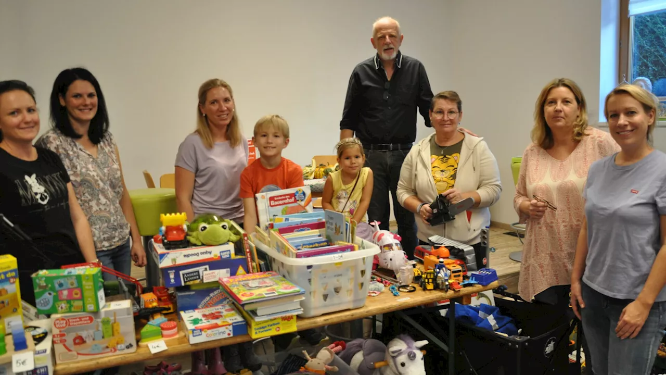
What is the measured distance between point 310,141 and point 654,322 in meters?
4.39

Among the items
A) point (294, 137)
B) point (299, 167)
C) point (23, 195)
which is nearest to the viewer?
point (23, 195)

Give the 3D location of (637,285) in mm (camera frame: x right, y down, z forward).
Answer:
(1063, 342, 1735)

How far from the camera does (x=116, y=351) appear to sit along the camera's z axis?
154 centimetres

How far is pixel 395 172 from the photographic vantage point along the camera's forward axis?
3.13 meters

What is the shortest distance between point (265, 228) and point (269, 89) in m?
3.62

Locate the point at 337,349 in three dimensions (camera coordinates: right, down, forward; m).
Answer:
(0.02, 0.79, 2.42)

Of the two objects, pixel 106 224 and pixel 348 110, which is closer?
pixel 106 224

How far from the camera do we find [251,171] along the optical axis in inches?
95.1

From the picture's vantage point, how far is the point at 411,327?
245 cm

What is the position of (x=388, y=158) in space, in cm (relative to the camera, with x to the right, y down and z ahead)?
(35, -18, 314)

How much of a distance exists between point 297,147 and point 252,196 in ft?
11.0

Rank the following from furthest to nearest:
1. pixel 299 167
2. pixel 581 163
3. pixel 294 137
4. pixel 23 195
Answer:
pixel 294 137, pixel 299 167, pixel 581 163, pixel 23 195

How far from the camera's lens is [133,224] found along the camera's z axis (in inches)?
95.4

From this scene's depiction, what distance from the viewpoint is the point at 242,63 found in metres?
5.31

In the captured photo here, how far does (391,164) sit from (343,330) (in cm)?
111

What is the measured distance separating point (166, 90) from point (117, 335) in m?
3.88

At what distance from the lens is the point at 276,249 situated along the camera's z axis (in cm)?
187

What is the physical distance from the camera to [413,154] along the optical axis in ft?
8.64

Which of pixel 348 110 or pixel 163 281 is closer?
pixel 163 281

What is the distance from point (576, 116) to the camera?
7.11ft

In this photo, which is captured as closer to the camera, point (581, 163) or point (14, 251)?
point (14, 251)

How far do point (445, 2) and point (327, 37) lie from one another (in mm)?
1802
